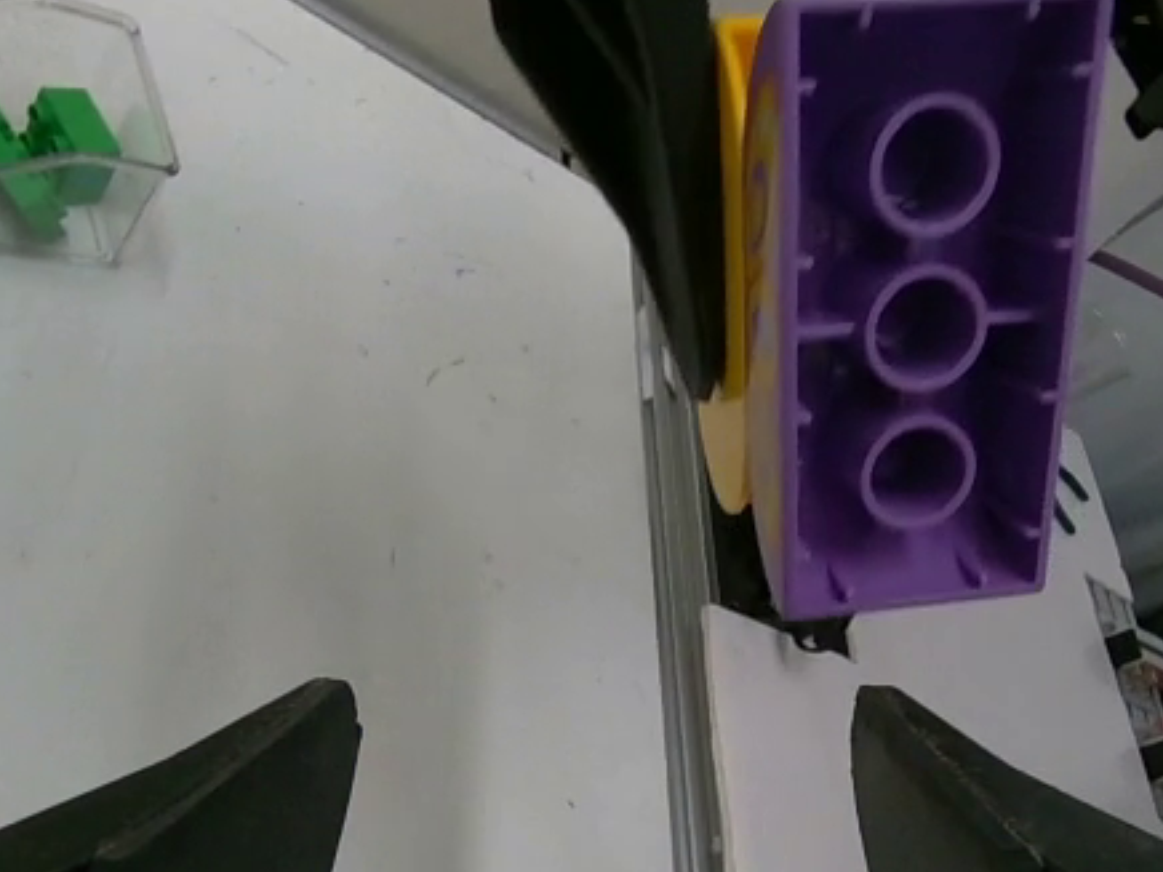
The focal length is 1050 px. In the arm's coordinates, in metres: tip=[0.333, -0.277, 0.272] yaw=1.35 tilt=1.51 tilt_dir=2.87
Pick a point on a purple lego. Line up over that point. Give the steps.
Purple lego: pixel (918, 118)
Spot straight below the gripper: (598, 706)
Offset right in the picture ≈ -0.019 m, after correcting for the viewing angle (in raw pixels, the point is right of the landing spot)
Offset up in the picture ≈ 0.029 m
Picture right, in the arm's axes = (cos(yaw), sin(yaw)) = (cos(1.35), sin(1.35)) = (0.219, 0.976)
Picture up, in the arm's axes = (-sin(yaw), cos(yaw)) = (-0.976, 0.219)
Move = offset right × picture right + offset up × picture up = -0.019 × (0.219, 0.976) + 0.029 × (-0.976, 0.219) = (-0.032, -0.012) m
Goal = tip + move = (0.333, -0.277) + (-0.032, -0.012) = (0.301, -0.289) m
Distance to move = √((-0.032)² + (-0.012)²) = 0.034 m
Lined up to begin with (within 0.02 m)? 0.034 ≥ 0.02, so no
